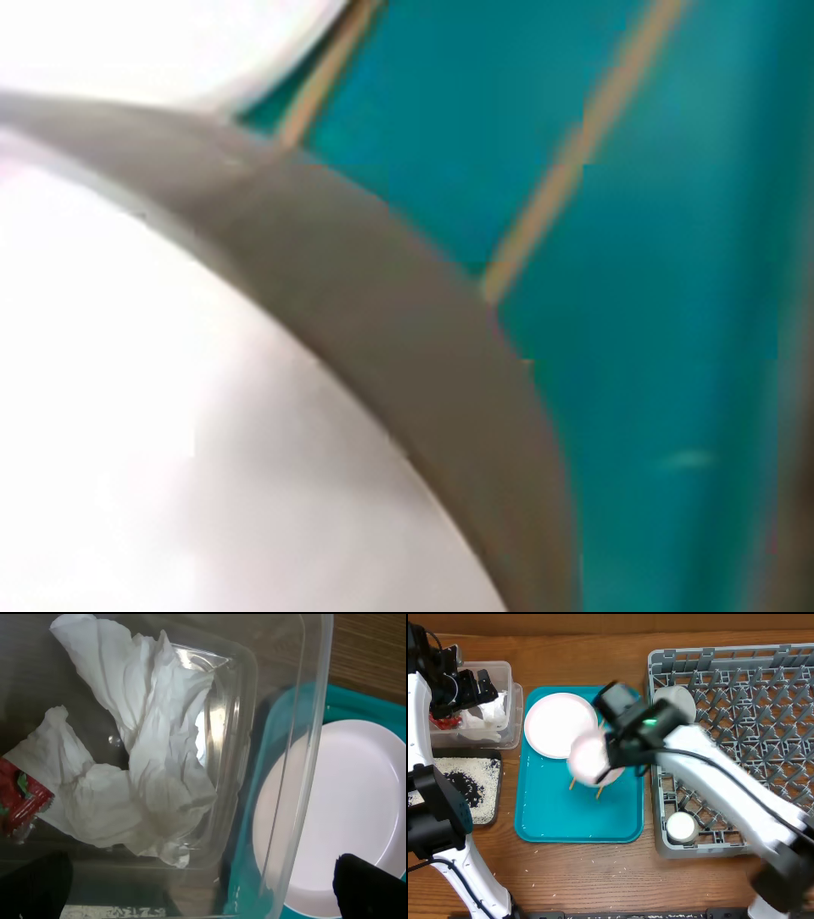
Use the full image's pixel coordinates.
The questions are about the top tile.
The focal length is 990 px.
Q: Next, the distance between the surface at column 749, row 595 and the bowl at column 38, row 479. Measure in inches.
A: About 7.4 inches.
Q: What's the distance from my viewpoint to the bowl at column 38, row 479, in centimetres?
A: About 16.2 centimetres.
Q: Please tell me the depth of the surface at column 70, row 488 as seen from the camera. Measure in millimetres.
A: About 162 millimetres.
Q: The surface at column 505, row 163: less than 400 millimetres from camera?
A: Yes.
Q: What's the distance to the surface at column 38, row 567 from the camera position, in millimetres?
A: About 163 millimetres.
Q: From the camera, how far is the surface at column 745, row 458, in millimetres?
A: About 259 millimetres.
